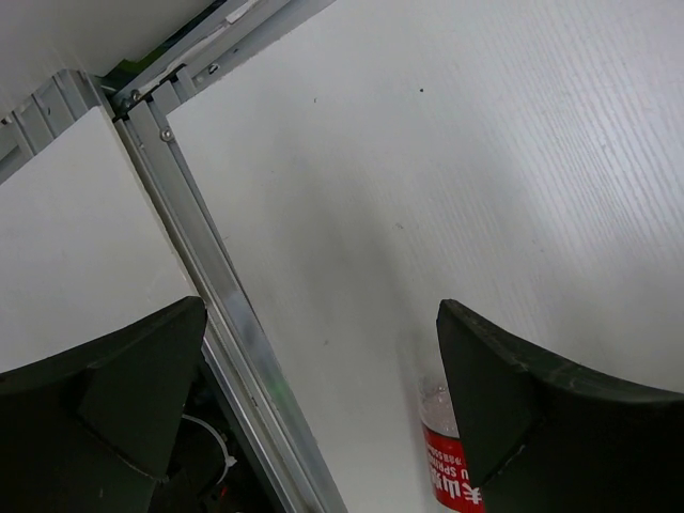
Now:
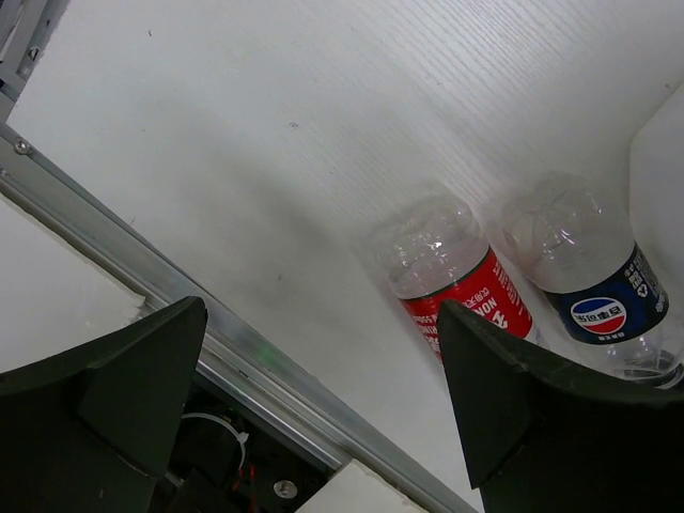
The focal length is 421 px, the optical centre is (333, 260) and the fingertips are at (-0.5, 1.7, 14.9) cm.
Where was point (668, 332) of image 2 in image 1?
out of view
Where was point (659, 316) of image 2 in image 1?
out of view
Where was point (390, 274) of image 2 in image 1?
[424, 389]
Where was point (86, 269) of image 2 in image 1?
[167, 254]
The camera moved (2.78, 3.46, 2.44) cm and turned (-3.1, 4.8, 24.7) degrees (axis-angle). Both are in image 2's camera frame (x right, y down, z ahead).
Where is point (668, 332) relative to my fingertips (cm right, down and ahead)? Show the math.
Match in image 1: out of view, so can't triangulate
Estimated depth ≈ 26.7 cm
Right of the camera ≈ 21.5 cm
Down from the camera ≈ 4.7 cm
Offset = (right, down, depth) - fingertips = (21.5, 4.7, 26.7) - (-0.5, 1.7, 14.9) = (22.0, 3.0, 11.8) cm
If I closed now, would that point be between the fingertips? no
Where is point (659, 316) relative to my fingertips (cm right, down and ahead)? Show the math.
Match in image 1: out of view, so can't triangulate
Estimated depth ≈ 22.1 cm
Right of the camera ≈ 17.4 cm
Down from the camera ≈ 3.0 cm
Offset = (right, down, depth) - fingertips = (17.4, 3.0, 22.1) - (-0.5, 1.7, 14.9) = (17.9, 1.3, 7.2) cm
If I closed now, would that point be between the fingertips? no
